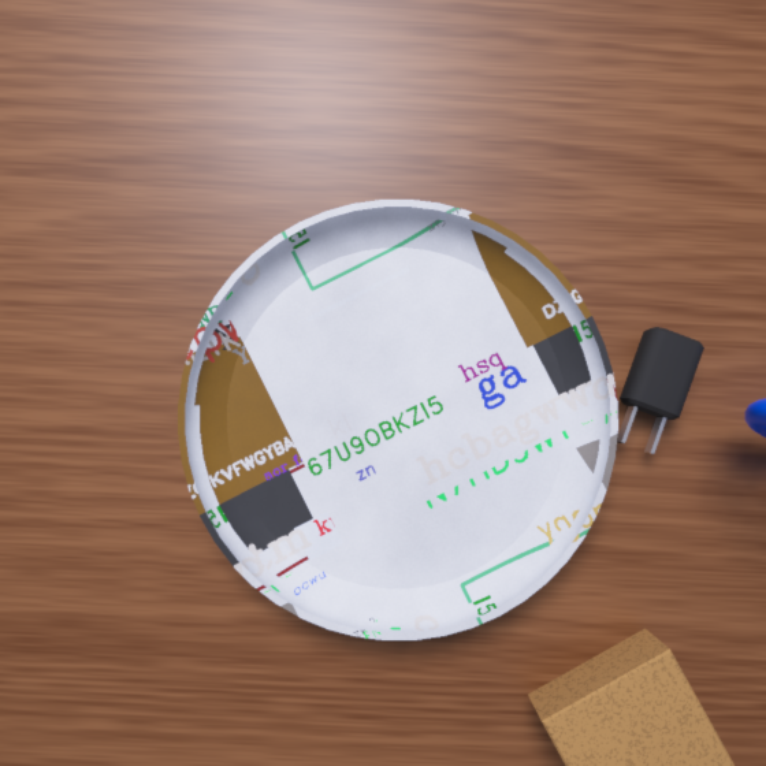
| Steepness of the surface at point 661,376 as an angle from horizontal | 0 degrees |
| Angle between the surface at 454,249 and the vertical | 62 degrees |
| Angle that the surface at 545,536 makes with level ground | 35 degrees |
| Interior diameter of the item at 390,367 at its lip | 17.0 cm |
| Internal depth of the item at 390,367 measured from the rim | 1.4 cm |
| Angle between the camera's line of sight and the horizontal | 87 degrees |
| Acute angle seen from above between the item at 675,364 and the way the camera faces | 17 degrees |
